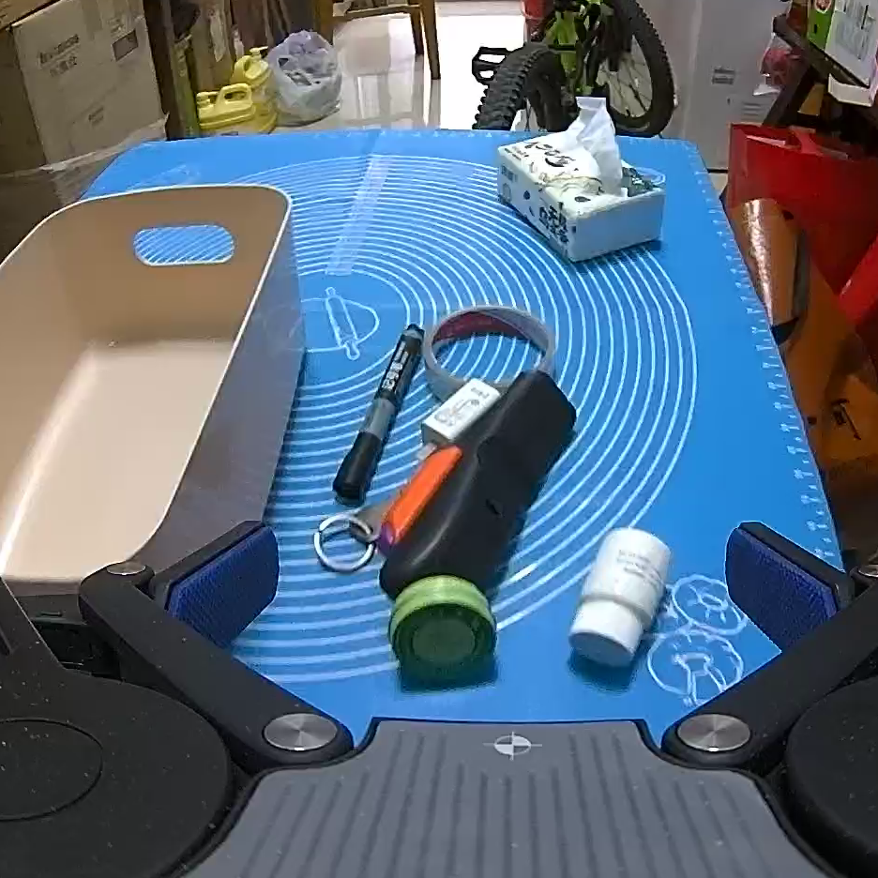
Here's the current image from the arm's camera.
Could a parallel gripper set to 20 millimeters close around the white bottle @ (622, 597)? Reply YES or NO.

NO.

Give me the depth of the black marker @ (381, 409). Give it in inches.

Its depth is about 17.0 inches.

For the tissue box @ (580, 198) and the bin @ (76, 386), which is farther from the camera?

It's the tissue box.

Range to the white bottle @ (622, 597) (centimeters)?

About 31.5 centimeters.

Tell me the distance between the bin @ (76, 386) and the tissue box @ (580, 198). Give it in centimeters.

41.9 centimeters

